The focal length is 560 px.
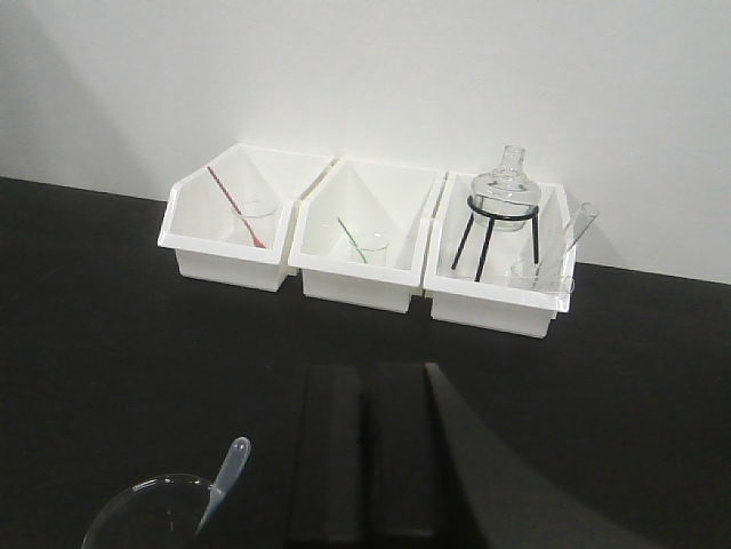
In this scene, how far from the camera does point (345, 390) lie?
10.2cm

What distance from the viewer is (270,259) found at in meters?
0.638

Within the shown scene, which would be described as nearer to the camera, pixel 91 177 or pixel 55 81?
pixel 55 81

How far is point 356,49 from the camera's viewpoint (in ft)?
2.399

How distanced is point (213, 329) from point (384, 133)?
0.353m

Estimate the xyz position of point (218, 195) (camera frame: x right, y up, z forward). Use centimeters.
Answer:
(-19.2, 8.1, 73.5)

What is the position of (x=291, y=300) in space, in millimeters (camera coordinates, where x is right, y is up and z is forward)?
(-89, -51, 671)

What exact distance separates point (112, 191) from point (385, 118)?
0.467m

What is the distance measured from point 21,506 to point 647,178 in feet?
2.432

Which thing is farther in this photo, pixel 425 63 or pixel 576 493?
pixel 425 63

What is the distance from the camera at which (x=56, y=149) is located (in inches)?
35.42

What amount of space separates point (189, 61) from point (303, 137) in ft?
0.613

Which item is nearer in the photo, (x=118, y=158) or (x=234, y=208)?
(x=234, y=208)

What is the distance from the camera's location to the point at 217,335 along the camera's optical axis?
60.3 cm

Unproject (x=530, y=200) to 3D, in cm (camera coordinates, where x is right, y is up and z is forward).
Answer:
(18.0, 6.2, 62.2)

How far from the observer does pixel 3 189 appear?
35.83 inches

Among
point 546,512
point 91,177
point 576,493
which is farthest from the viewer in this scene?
point 91,177

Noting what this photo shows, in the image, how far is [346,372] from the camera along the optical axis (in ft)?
0.359

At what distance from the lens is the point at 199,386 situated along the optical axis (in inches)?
20.97

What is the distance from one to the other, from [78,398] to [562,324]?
0.511m

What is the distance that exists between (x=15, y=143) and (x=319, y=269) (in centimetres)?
61.3

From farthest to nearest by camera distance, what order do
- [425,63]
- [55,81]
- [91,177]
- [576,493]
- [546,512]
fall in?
[91,177] → [55,81] → [425,63] → [576,493] → [546,512]

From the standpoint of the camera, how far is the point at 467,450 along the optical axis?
0.084 meters
